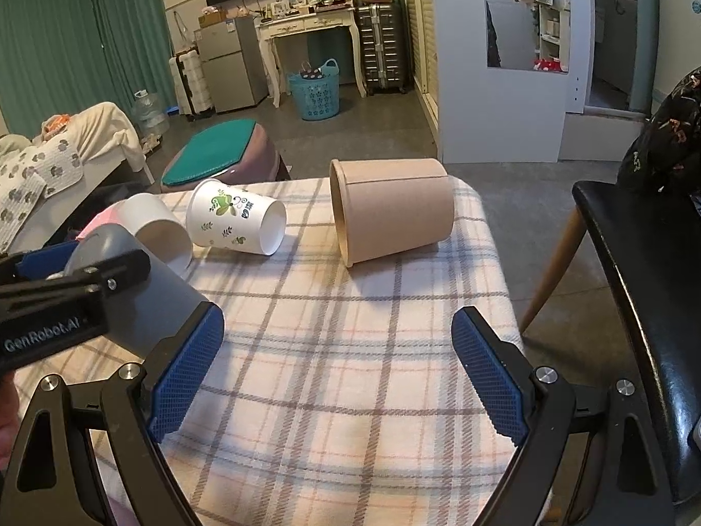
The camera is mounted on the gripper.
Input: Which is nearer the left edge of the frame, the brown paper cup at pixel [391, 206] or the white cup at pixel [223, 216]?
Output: The white cup
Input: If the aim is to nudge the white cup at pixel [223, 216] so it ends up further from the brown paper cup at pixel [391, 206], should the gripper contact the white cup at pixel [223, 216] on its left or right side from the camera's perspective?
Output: Right
